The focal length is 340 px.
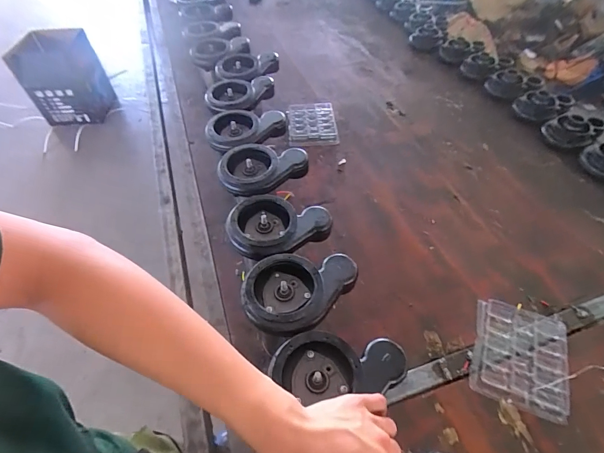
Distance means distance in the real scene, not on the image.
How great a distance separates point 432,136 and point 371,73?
0.341 m

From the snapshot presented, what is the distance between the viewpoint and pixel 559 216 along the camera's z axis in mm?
810

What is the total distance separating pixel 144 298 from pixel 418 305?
21.00 inches

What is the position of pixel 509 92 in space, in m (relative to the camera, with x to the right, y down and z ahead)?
(0.682, -0.440, 1.134)

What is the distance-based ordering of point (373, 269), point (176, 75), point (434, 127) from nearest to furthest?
1. point (373, 269)
2. point (434, 127)
3. point (176, 75)

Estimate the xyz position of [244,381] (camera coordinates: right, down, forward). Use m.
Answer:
(-0.049, 0.132, 0.294)

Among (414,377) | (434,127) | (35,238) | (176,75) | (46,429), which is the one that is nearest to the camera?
(35,238)

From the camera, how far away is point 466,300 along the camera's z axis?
672 millimetres

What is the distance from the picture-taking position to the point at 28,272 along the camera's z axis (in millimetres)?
254

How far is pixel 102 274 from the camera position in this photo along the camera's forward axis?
280 millimetres

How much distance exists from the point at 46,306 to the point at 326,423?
251 millimetres

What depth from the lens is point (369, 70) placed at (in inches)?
46.97

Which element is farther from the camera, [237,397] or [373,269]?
[373,269]

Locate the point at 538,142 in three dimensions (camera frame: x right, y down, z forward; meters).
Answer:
(0.721, -0.255, 1.054)

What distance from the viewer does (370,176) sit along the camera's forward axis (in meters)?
0.881

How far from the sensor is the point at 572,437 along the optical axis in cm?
53.0

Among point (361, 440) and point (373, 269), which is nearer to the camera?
point (361, 440)

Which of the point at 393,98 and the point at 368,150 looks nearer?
the point at 368,150

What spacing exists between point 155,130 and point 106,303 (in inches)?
33.78

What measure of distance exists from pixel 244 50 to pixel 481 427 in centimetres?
97.0

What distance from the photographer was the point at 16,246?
251mm

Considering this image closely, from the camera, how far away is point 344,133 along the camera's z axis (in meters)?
0.984

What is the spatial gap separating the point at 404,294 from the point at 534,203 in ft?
1.430
